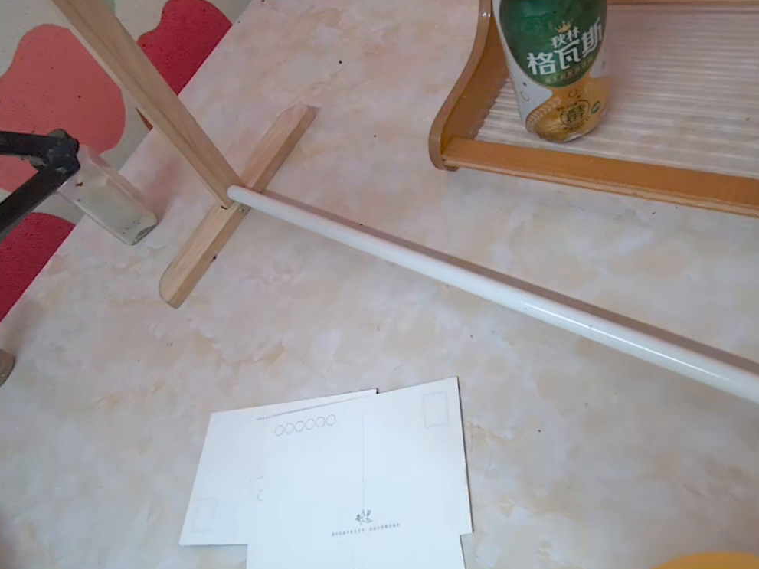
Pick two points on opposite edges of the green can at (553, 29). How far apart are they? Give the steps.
Actual span ~ 6.1 cm
Edges: (499, 31), (604, 28)
Span in the image = sqrt((604 - 499)**2 + (31 - 28)**2) = 105 px
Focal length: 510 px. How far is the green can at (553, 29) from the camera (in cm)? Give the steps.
Distance from the camera = focal length * actual span / span in the image = 510 * 6.1 / 105 = 29.6 cm
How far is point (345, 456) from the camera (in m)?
0.344
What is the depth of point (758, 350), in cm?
28.1
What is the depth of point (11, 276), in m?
0.617
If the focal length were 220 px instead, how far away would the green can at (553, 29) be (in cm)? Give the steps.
Distance from the camera = focal length * actual span / span in the image = 220 * 6.1 / 105 = 12.8 cm
